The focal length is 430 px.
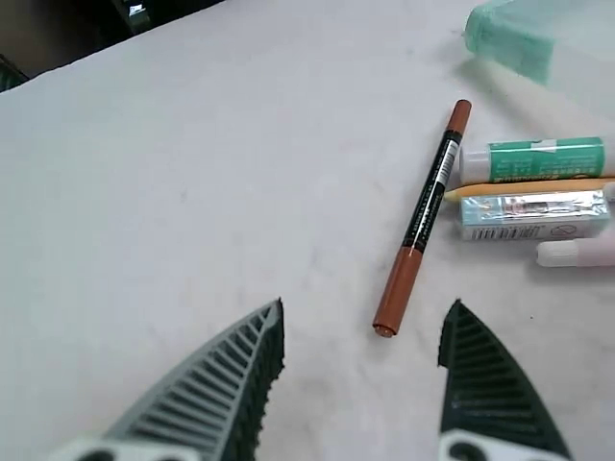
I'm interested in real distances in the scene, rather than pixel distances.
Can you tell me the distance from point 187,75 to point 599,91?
0.269 m

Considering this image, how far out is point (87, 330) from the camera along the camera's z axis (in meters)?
0.233

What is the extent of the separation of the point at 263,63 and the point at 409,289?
206mm

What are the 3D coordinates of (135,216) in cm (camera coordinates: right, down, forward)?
(-10.7, -0.9, 26.8)

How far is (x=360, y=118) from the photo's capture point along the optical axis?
266mm

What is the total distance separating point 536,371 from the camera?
17.4 cm

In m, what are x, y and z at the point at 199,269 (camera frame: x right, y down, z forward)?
(-0.060, 0.021, 0.237)

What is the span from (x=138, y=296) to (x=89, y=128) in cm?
15.8

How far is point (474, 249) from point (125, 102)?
272 mm

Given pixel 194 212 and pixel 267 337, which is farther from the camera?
pixel 194 212

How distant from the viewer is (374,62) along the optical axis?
289mm

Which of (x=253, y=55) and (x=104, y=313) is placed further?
(x=253, y=55)

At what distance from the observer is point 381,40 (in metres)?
0.298

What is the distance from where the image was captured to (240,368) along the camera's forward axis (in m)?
0.103

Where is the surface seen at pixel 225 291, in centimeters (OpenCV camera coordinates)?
(-4.4, 3.1, 22.6)

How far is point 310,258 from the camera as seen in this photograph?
0.735 ft

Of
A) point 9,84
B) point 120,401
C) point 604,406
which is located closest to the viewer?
point 604,406

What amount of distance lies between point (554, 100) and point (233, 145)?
0.188 m

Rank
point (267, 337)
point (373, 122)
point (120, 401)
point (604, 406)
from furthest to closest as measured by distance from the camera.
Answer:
point (373, 122) → point (120, 401) → point (604, 406) → point (267, 337)

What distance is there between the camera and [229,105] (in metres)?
0.301

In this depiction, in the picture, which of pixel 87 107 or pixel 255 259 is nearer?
pixel 255 259

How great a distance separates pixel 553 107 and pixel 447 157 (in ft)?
0.221

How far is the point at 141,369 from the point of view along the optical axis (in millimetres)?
214
